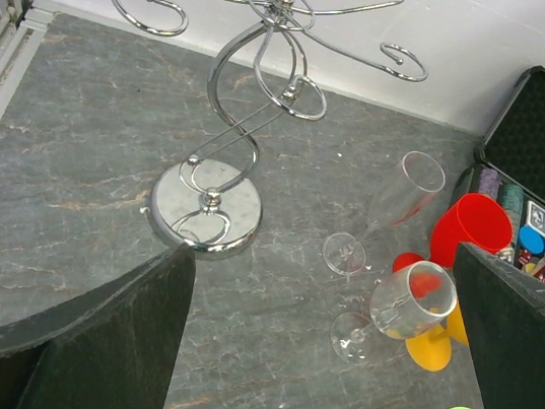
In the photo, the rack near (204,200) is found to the left of the gripper.
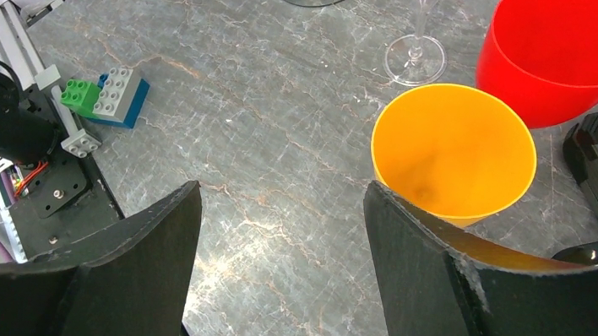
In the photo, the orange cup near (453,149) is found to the right of the gripper.
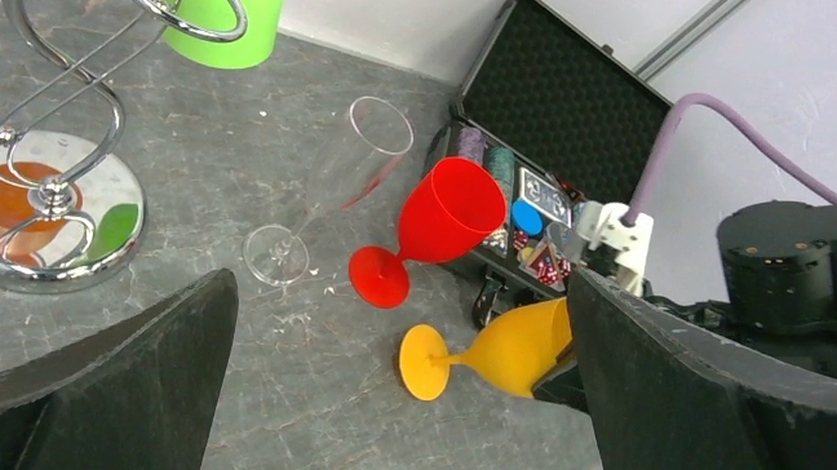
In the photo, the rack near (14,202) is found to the left of the gripper.
